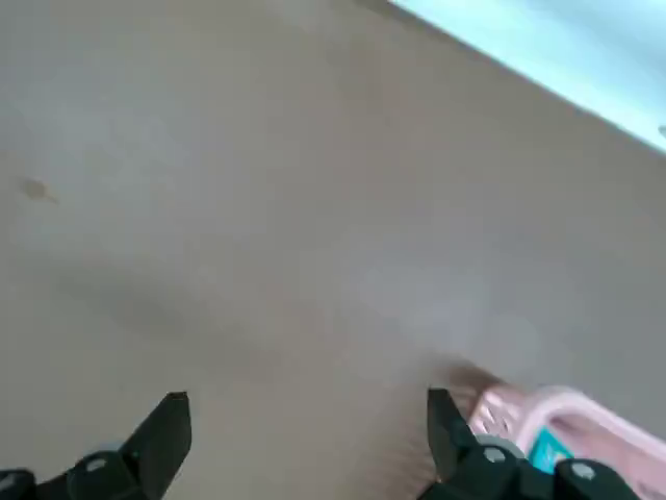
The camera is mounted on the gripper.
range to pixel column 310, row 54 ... 56 cm
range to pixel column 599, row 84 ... 57 cm
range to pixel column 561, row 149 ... 57 cm
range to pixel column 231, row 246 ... 53 cm
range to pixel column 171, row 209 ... 53 cm
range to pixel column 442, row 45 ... 58 cm
